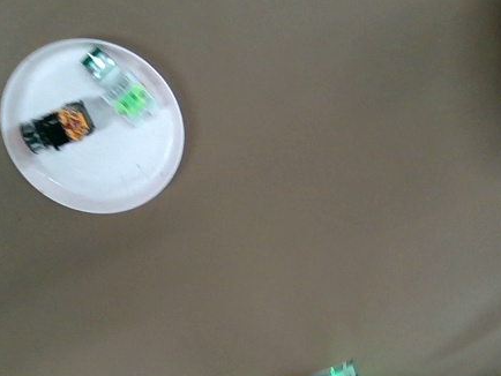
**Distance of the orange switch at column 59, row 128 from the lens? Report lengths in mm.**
It's about 460 mm away.

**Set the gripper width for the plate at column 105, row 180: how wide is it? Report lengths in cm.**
It's about 18.8 cm across.

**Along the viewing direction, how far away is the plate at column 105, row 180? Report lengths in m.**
Looks like 0.514 m.

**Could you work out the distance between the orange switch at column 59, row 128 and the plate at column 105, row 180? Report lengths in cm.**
Close to 7.8 cm.

